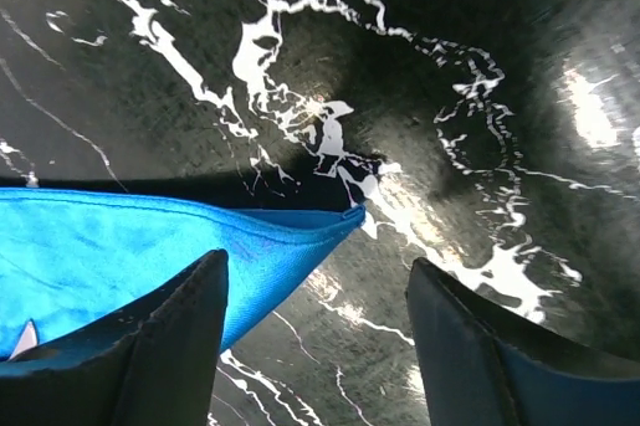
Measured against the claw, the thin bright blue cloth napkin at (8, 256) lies left.
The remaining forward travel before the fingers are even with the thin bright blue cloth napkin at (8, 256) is 5.9 centimeters.
